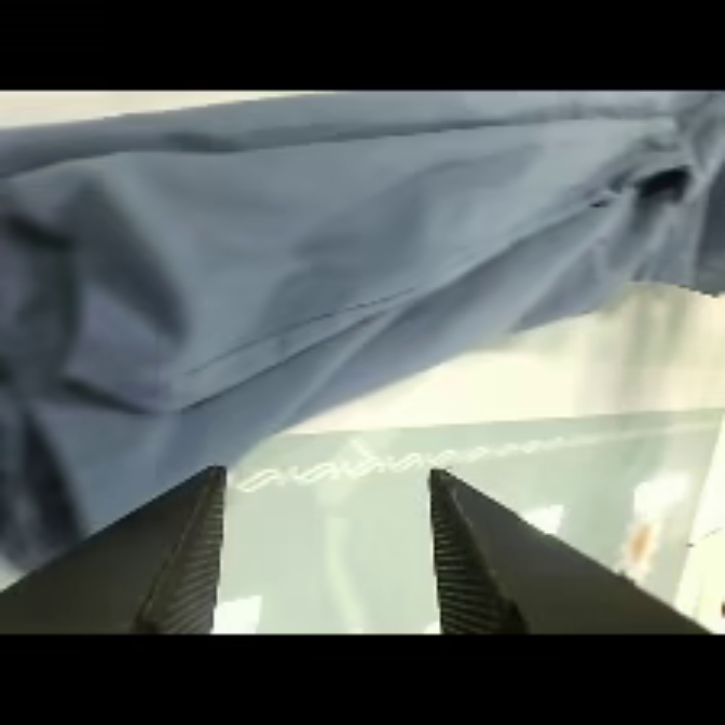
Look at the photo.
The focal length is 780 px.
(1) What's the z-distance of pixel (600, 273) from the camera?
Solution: Estimated at 51.1 centimetres.
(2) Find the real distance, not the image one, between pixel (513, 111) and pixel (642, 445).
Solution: roughly 36.7 centimetres
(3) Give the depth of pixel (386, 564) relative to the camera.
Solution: It's 40.0 centimetres away.
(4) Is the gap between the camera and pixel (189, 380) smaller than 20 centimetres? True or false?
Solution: false
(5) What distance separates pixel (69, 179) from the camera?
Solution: Pixel (69, 179) sits about 22.3 centimetres away.
